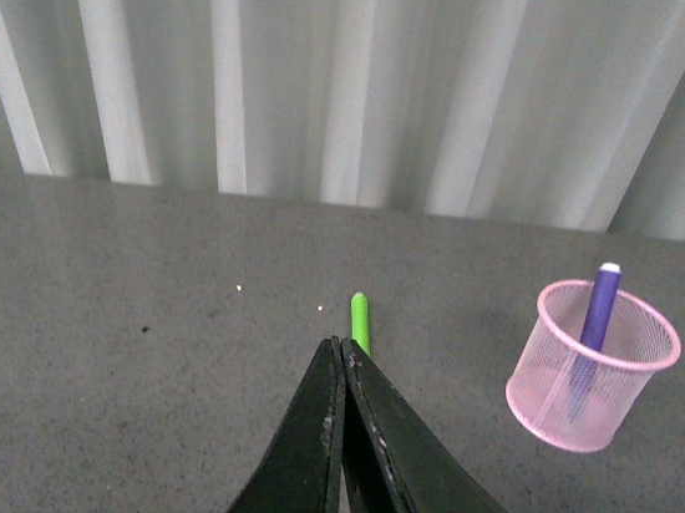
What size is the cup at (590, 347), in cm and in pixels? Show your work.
Real size ≈ 12.8 cm
Opposite edges: (525, 429), (633, 295)
Size in the image = √((633 - 525)² + (429 - 295)²) = 172 px
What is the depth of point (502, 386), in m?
0.415
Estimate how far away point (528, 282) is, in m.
0.547
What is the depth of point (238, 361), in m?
0.426
